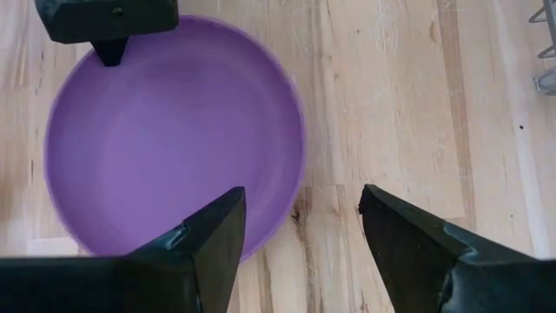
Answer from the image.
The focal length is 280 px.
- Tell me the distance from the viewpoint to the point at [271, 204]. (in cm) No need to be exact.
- 21 cm.
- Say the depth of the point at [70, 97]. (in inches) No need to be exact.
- 9 in.
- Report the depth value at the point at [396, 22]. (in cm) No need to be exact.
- 23 cm.
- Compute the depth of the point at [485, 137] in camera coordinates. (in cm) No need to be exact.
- 21 cm.
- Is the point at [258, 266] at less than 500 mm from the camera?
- Yes.
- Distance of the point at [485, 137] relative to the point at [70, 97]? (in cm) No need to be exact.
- 32 cm.
